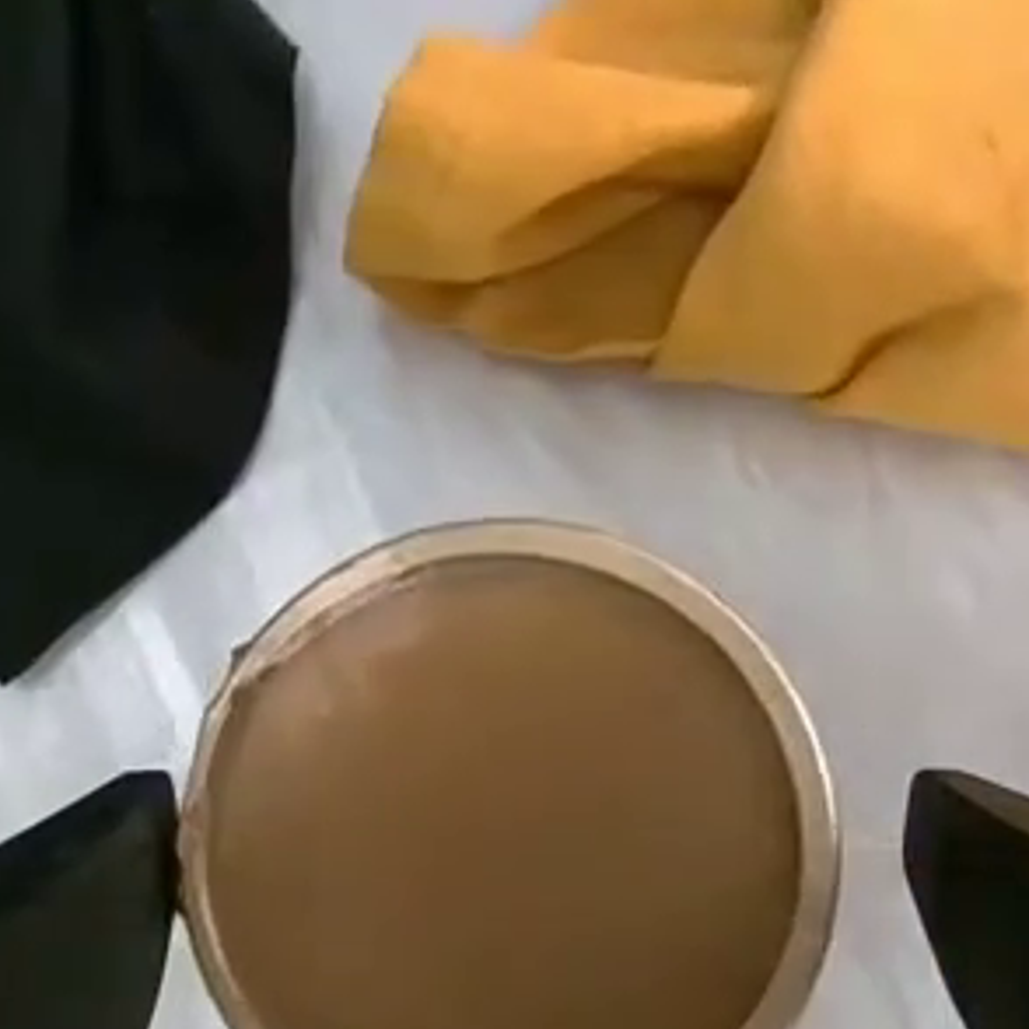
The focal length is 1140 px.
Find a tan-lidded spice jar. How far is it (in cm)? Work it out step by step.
Pixel: (509, 848)
Edges: (180, 854), (838, 854)
Span in the image = 838 - 180 = 658 px
True span ≈ 5.9 cm
Depth = focal length * true span / span in the image = 1140 * 5.9 / 658 = 10.2 cm
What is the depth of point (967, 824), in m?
0.10
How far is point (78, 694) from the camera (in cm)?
21.6
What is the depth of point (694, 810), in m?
0.10
